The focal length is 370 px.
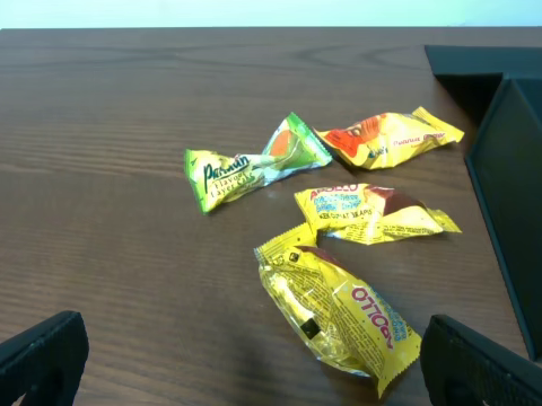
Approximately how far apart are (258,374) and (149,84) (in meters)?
0.378

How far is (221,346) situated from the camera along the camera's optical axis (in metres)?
0.225

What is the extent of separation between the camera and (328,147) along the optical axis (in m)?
0.346

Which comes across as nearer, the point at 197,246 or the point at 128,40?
the point at 197,246

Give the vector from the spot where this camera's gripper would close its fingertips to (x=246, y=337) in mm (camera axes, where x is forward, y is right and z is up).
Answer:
(134, -9, -51)

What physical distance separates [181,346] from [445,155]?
281 millimetres

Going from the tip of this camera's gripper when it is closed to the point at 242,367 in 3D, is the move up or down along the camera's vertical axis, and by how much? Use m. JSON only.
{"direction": "down", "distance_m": 0.064}

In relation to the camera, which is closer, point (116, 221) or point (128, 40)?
point (116, 221)

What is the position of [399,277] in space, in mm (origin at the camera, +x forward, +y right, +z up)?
(256, 88, -52)

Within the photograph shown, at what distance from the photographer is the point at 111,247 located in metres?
0.279

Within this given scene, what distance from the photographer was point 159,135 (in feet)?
1.239

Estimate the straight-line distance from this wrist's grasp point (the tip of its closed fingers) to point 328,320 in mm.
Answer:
129

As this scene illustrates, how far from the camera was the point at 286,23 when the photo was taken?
0.584 m

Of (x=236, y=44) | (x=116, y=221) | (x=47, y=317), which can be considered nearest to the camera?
(x=47, y=317)

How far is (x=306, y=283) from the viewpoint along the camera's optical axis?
222 mm

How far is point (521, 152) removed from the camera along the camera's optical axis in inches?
9.66

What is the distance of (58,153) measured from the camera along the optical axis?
363 millimetres

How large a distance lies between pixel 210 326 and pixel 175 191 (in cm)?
13.3

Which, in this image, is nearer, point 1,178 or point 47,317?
point 47,317

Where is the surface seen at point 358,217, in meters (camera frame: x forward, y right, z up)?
(0.269, 0.063, -0.010)

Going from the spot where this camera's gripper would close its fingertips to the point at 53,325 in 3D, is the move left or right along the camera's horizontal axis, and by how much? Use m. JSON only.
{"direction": "left", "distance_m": 0.043}

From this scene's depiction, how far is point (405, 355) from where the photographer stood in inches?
8.08

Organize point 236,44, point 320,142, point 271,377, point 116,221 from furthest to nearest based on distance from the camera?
point 236,44 → point 320,142 → point 116,221 → point 271,377

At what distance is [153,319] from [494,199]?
259 millimetres

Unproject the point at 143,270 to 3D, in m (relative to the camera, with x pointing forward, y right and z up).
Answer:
(0.265, -0.094, -0.049)

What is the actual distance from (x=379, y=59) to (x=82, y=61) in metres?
0.412

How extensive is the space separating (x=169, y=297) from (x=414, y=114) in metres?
0.267
